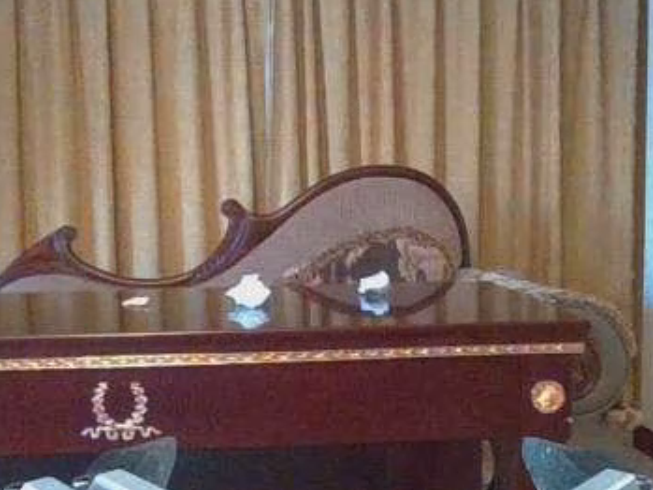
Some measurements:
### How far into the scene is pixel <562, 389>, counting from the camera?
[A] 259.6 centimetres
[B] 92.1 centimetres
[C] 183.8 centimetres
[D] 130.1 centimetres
[B]

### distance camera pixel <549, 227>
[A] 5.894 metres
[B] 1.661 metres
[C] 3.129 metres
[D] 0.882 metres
[C]

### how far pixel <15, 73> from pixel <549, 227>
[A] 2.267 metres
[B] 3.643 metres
[A]

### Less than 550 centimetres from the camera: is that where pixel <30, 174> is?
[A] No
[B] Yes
[B]

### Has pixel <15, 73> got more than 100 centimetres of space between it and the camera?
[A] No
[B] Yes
[B]

